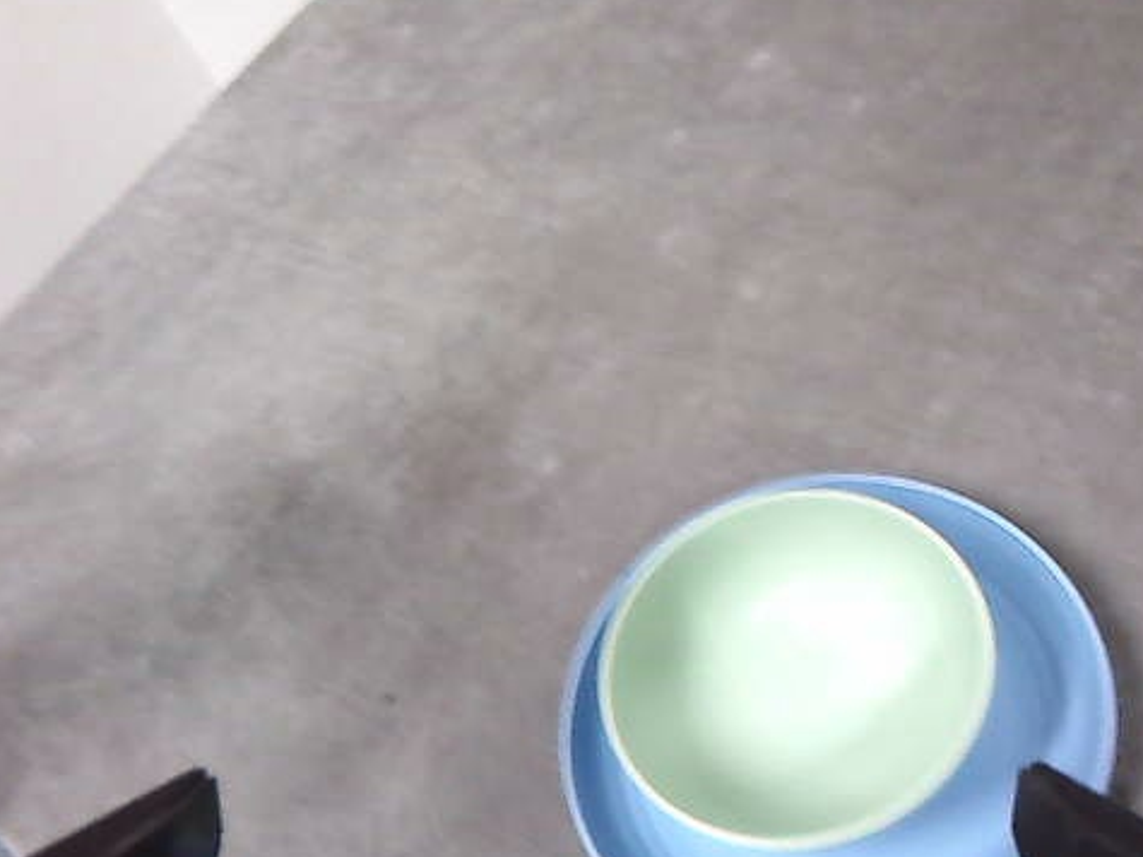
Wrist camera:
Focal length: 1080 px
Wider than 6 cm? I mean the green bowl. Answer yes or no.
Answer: yes
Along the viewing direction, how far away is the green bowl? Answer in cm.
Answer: about 43.4 cm
